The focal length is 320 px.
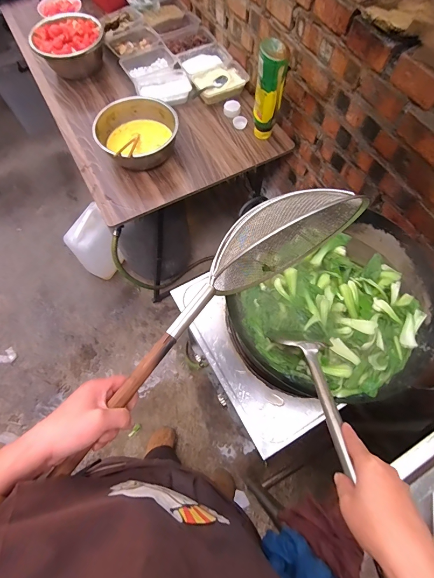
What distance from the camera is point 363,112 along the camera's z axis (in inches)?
27.51

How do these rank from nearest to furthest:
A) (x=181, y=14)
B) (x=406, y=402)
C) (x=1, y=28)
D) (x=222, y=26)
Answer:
(x=406, y=402)
(x=222, y=26)
(x=181, y=14)
(x=1, y=28)

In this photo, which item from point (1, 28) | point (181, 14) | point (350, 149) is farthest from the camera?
point (1, 28)

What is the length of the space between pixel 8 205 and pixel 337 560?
6.521 ft

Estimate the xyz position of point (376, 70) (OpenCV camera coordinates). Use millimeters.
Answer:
(315, -433, 627)

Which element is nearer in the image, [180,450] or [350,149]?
[350,149]

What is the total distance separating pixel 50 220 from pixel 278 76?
1454 mm

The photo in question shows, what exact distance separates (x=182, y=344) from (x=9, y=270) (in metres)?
0.955

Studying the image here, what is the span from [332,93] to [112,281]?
1.221 meters

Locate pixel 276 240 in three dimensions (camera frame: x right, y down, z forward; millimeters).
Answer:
(115, -93, 611)

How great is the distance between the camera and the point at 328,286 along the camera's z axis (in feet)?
2.323

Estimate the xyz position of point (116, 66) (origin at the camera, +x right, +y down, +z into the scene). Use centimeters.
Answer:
(-35.3, -78.2, 111.3)

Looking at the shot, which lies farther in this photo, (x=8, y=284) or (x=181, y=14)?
(x=8, y=284)

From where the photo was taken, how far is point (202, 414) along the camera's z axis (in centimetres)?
135.0

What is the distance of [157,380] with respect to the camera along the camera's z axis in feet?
4.656

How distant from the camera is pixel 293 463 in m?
1.149

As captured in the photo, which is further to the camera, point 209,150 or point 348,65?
point 209,150

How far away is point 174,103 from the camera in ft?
3.315

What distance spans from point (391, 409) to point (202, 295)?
0.813 metres

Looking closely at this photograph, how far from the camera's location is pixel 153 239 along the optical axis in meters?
1.169

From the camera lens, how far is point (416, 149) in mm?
626

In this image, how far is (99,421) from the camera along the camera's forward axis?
339 mm

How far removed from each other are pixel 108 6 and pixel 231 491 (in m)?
1.920
